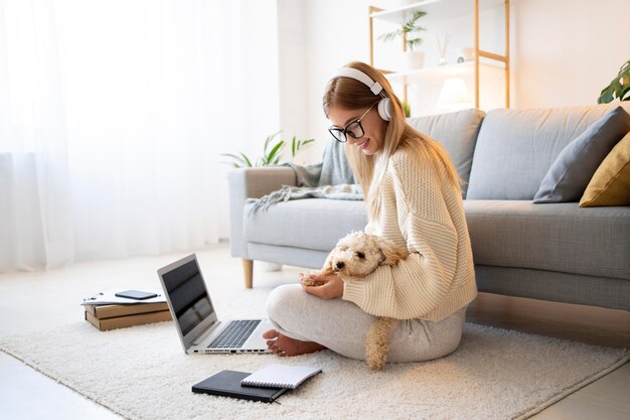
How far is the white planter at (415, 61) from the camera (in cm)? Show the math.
Opposite edges: (403, 60), (424, 60)
Actual span across the line of sight ≈ 14.3 cm
Span in pixels = 424 − 403 = 21 px
Focal length ≈ 640 px
Depth = focal length × actual span ÷ span in pixels = 640 × 14.3 ÷ 21 = 435.8 cm
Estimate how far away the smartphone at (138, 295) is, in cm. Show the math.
Opposite edges: (115, 293), (156, 297)
Actual span across the line of sight ≈ 16.1 cm
Span in pixels = √((156 − 115)² + (297 − 293)²) = 41 px
Depth = focal length × actual span ÷ span in pixels = 640 × 16.1 ÷ 41 = 251.3 cm
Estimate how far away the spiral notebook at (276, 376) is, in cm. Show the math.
Opposite edges: (240, 383), (322, 371)
Actual span across the line of sight ≈ 21.4 cm
Span in pixels = √((322 − 240)² + (383 − 371)²) = 83 px
Depth = focal length × actual span ÷ span in pixels = 640 × 21.4 ÷ 83 = 165.0 cm
